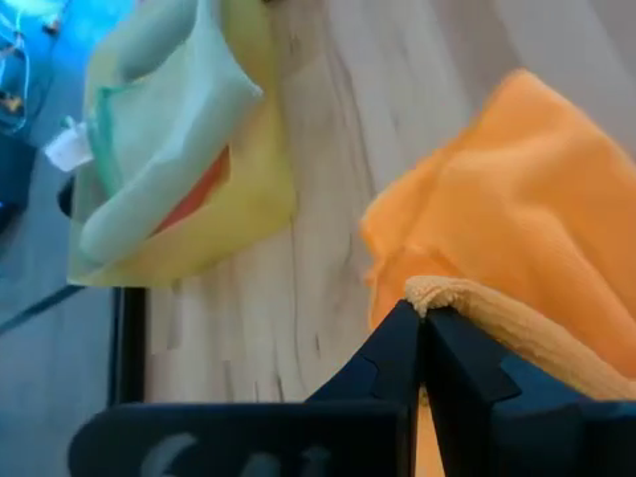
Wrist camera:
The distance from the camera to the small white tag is 14.4 inches.
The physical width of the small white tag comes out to 1.3 inches.
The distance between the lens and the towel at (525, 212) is 7.9 inches.
